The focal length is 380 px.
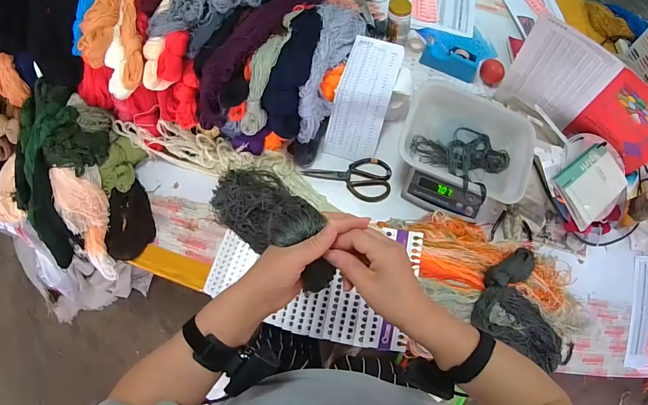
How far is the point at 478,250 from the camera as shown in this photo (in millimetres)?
768

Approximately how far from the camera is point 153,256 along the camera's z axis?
2.690 ft

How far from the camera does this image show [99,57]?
2.107 ft

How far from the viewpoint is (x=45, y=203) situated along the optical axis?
74.1 centimetres

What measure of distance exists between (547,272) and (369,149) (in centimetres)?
52.8

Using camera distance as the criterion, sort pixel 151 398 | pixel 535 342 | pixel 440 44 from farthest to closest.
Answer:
pixel 440 44
pixel 535 342
pixel 151 398

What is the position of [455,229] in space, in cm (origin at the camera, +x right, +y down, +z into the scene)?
(28.3, 6.0, 77.3)

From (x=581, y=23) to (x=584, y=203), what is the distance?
2.450 feet

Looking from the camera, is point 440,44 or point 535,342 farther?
point 440,44

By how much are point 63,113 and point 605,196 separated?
129.6 centimetres

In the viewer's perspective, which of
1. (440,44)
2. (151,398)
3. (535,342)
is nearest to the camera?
(151,398)

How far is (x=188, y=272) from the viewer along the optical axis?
0.81 meters

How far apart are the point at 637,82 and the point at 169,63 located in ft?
3.26

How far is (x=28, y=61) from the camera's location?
0.67 metres

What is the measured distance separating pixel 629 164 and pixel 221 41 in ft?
3.60

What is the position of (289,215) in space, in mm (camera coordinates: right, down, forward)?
(-36, 14, 391)

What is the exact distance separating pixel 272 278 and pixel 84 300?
139.4 cm

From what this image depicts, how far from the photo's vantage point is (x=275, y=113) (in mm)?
744

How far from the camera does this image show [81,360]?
54.78 inches

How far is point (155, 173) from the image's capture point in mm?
879

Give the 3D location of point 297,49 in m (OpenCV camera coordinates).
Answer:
(-0.051, -0.308, 0.708)
